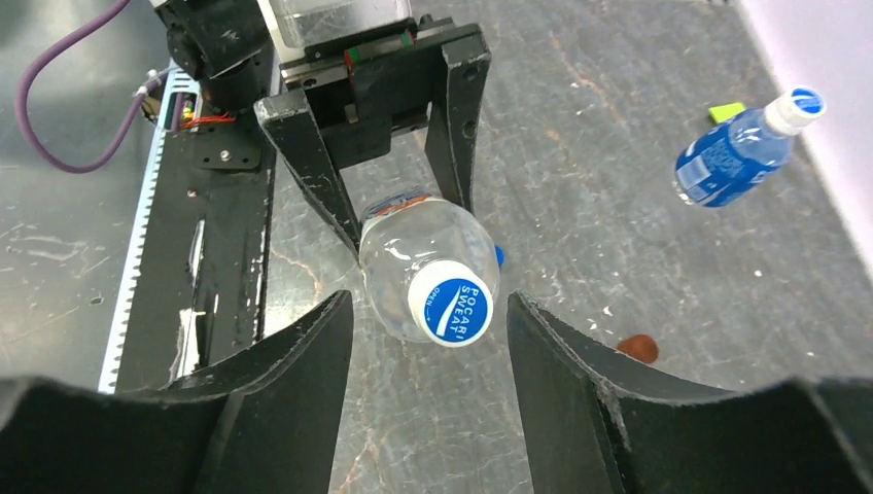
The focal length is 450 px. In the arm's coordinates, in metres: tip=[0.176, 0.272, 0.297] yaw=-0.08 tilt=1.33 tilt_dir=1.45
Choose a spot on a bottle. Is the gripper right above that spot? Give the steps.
Bottle: pixel (416, 223)
Where the gripper would land: (425, 308)
Gap right in the image: about -0.001 m
Gap up in the image: about 0.048 m
Image right, in the arm's axes = (cos(yaw), sin(yaw)) = (cos(-0.08), sin(-0.08)) = (0.997, -0.080)
Image up, in the arm's axes = (-sin(yaw), cos(yaw)) = (0.080, 0.997)
Move = gap right * image right + gap up * image up = -0.001 * (0.997, -0.080) + 0.048 * (0.080, 0.997) = (0.003, 0.048) m
Goal = tip + move = (0.176, 0.272) + (0.003, 0.048) = (0.179, 0.320) m
Distance to move = sqrt(0.003^2 + 0.048^2) = 0.048 m
Lined up (within 0.02 m)? 0.048 >= 0.02, so no
